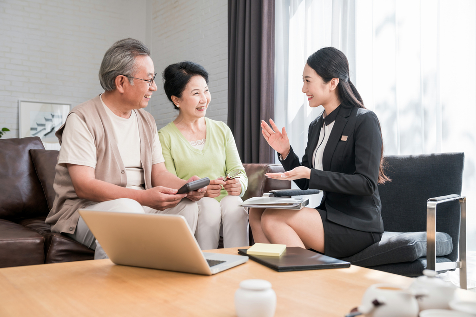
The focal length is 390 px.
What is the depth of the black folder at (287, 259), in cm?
105.7
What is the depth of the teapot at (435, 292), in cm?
62.1
